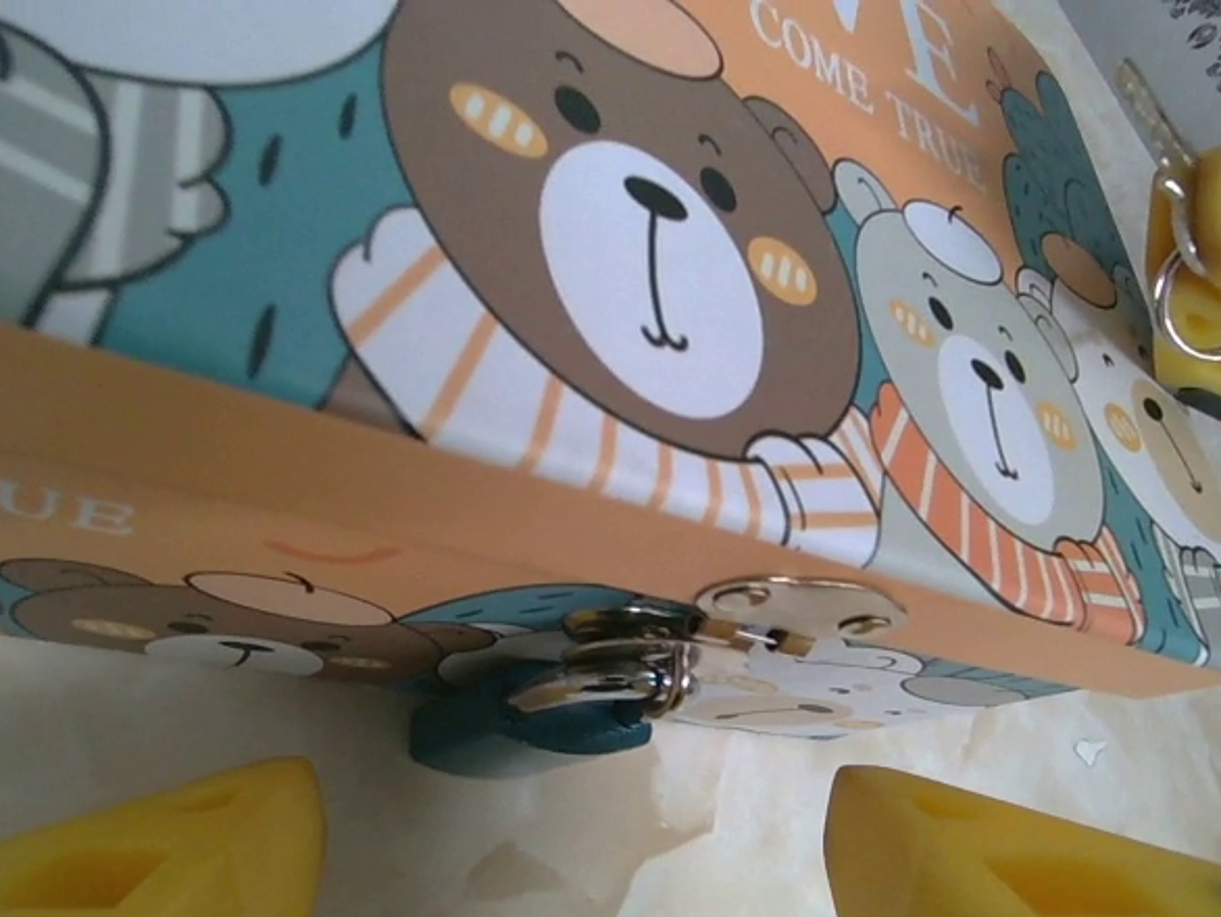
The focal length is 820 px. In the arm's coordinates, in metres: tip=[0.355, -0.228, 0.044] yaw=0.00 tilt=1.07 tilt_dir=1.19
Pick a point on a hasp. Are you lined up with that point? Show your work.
Hasp: pixel (790, 620)
Going straight down, the gripper lands at: (457, 832)
Error right in the picture: about 0.008 m
Error up in the picture: about 0.016 m
Picture right, in the arm's axes = (cos(yaw), sin(yaw)) = (cos(0.00), sin(0.00)) = (1.000, 0.000)
Picture up, in the arm's axes = (-sin(yaw), cos(yaw)) = (0.000, 1.000)
Move = error right * picture right + error up * picture up = 0.008 * (1.000, 0.000) + 0.016 * (0.000, 1.000) = (0.008, 0.016) m
New position = tip + move = (0.355, -0.228) + (0.008, 0.016) = (0.363, -0.212) m
Distance to move = sqrt(0.008^2 + 0.016^2) = 0.018 m
Lined up (within 0.02 m)? 0.018 < 0.02, so yes
